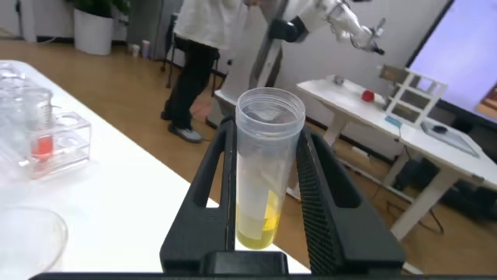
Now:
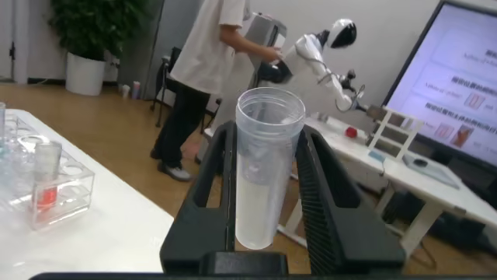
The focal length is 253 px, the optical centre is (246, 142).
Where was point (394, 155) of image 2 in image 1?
[412, 121]
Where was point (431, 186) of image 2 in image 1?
[449, 153]
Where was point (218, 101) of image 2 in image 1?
[229, 62]
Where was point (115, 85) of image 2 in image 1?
[124, 44]
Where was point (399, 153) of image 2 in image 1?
[418, 119]
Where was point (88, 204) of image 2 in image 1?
[87, 155]
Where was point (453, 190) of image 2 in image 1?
[472, 158]
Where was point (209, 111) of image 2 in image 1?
[220, 73]
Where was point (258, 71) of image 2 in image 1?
[271, 28]
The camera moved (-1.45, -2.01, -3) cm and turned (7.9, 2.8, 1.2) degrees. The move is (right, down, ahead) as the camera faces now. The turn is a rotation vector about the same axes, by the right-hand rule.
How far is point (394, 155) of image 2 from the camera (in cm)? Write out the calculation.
Match in image 1: (412, 121)
Lens distortion: small
Without the rotation = (412, 121) rotated by (-7.9, -2.8, -1.2) degrees = (394, 153)
Parallax in y = 153 - 155 = -2 px, too small to triangulate
Estimated depth ≈ 163.5 cm
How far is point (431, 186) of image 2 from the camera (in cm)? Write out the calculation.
Match in image 1: (449, 153)
Lens distortion: small
Without the rotation = (449, 153) rotated by (-7.9, -2.8, -1.2) degrees = (433, 183)
Parallax in y = 183 - 186 = -3 px, too small to triangulate
Estimated depth ≈ 135.3 cm
